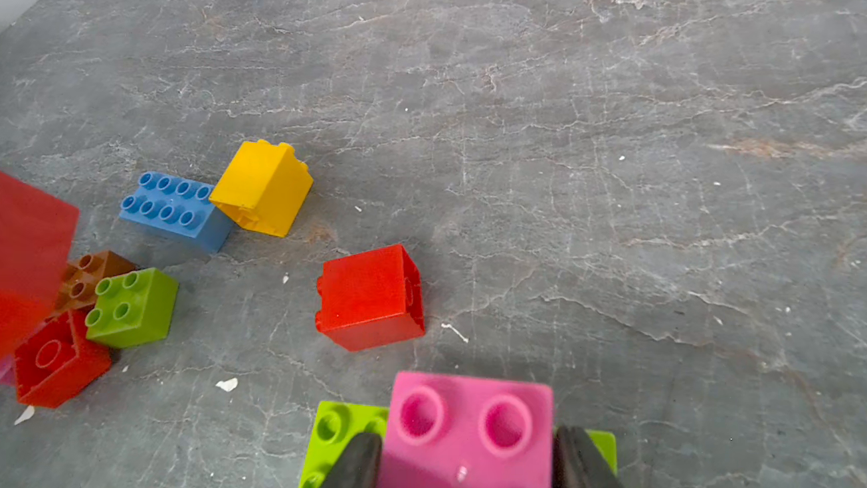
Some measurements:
Sweeping a vertical line from the image's left edge toward its right, would it reach the yellow brick at <265, 183> before the small lime green brick at <128, 319>?
[A] no
[B] yes
Answer: A
Which of the yellow brick at <265, 183> or the small lime green brick at <128, 319> would a right-to-left scan of the image pass over second?
[A] the small lime green brick
[B] the yellow brick
Answer: A
Suppose the blue brick at <167, 205> gets nudged to the right in the picture; would it end up more centred?
[A] no
[B] yes
Answer: B
If this image were a map with north pointing down, which of the yellow brick at <265, 183> or the small lime green brick at <128, 319> would lie further north?
[A] the yellow brick
[B] the small lime green brick
Answer: B
